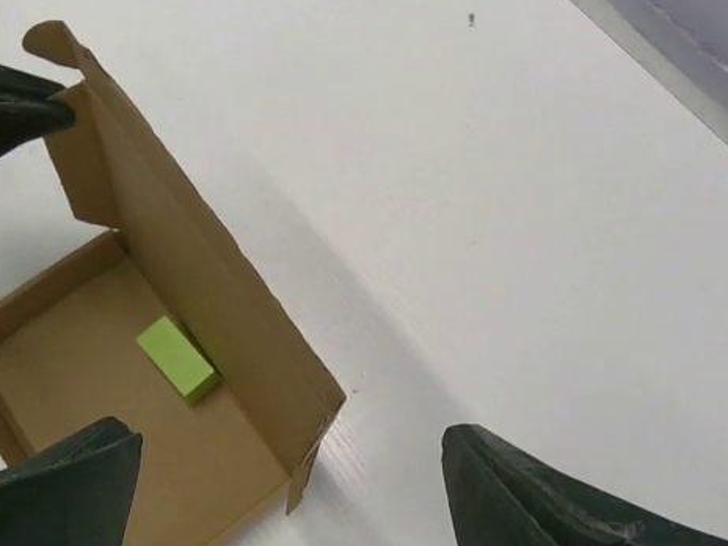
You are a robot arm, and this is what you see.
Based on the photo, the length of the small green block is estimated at 5 cm.
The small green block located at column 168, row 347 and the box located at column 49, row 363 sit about 9 cm from each other.
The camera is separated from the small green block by 38 cm.
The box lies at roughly 41 cm from the camera.
